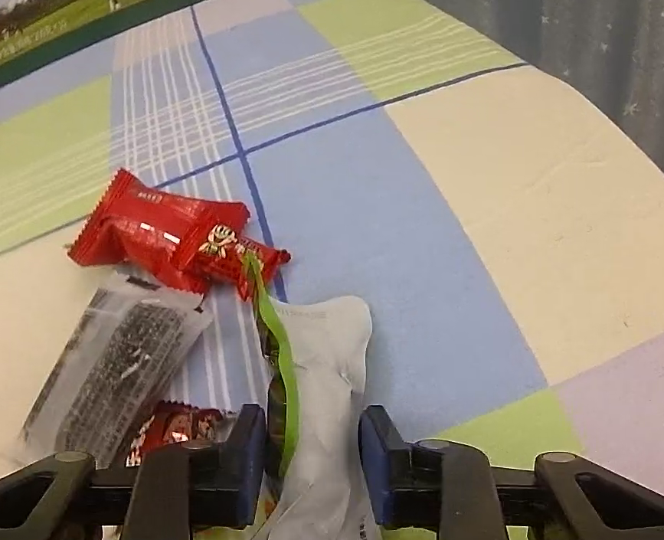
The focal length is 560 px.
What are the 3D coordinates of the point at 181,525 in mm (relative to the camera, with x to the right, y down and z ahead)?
(-20, 34, 68)

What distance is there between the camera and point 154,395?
0.187m

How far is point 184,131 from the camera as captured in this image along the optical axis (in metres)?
0.313

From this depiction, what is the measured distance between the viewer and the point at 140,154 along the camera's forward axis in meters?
0.306

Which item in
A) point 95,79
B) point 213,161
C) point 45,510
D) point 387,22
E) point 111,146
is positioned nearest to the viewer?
point 45,510

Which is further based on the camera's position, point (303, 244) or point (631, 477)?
point (303, 244)

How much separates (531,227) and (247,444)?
0.155 m

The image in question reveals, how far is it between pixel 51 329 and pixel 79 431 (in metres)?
0.078

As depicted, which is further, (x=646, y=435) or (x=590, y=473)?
(x=646, y=435)

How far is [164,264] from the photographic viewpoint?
0.220m

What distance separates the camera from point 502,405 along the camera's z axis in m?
0.172

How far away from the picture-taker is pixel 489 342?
18.8 centimetres

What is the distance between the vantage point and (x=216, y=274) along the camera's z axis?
0.716 feet

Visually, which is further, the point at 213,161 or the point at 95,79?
the point at 95,79

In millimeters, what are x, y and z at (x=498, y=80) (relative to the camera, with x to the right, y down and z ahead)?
(90, -103, 290)

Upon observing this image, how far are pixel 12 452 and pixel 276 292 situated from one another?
0.407 ft

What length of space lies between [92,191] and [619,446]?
277 millimetres

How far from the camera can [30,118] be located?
15.09 inches

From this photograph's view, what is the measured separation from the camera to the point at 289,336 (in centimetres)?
14.6

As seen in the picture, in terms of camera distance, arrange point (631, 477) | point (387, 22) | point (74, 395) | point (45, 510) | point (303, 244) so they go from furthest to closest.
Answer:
point (387, 22) > point (303, 244) > point (74, 395) > point (631, 477) > point (45, 510)

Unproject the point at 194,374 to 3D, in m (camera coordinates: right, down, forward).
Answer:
(-0.050, 0.038, 0.203)

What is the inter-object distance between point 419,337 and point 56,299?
16.5 centimetres

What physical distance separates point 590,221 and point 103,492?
0.658ft
